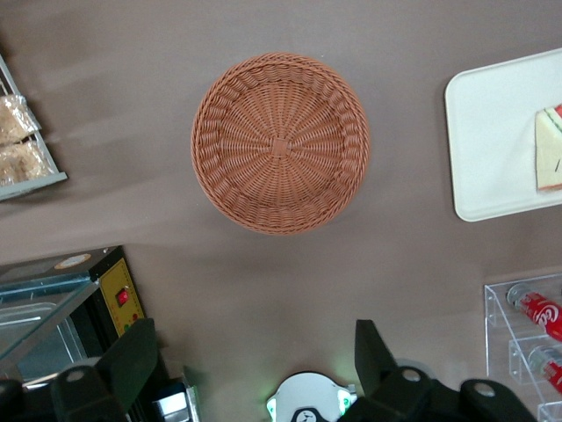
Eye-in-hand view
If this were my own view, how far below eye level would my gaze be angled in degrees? About 74°
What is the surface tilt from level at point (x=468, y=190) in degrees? About 0°
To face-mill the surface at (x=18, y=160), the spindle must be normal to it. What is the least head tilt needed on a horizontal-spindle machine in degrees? About 76°
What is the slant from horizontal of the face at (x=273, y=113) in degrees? About 1°
